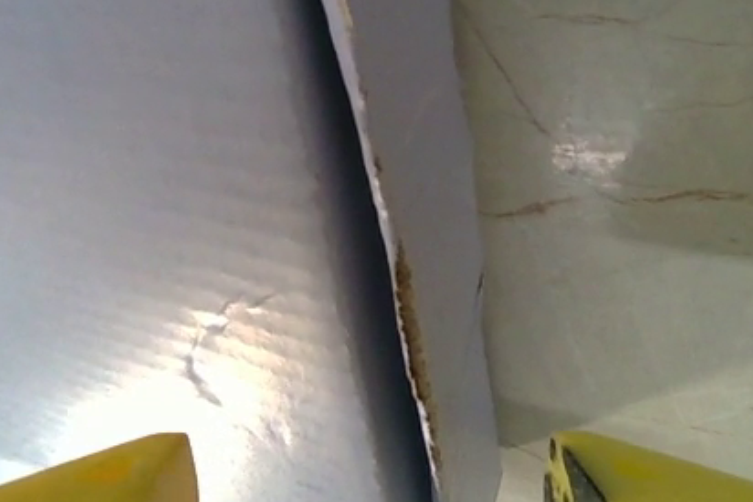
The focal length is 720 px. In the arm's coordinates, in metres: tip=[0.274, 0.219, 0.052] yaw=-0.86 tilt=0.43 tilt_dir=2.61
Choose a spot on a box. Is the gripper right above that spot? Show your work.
Box: pixel (83, 207)
Going straight down, the gripper lands at: (394, 417)
Gap right in the picture ≈ -0.053 m
Gap up in the picture ≈ 0.020 m
Picture right, in the arm's axes = (cos(yaw), sin(yaw)) = (cos(-0.86), sin(-0.86)) = (0.652, -0.758)
Picture up, in the arm's axes = (-sin(yaw), cos(yaw)) = (0.758, 0.652)
Move = gap right × picture right + gap up × picture up = -0.053 × (0.652, -0.758) + 0.020 × (0.758, 0.652) = (-0.019, 0.053) m
Goal = tip + move = (0.274, 0.219) + (-0.019, 0.053) = (0.255, 0.272) m
Length of the move = √((-0.019)² + 0.053²) = 0.056 m
Lined up (within 0.02 m)? 0.056 ≥ 0.02, so no
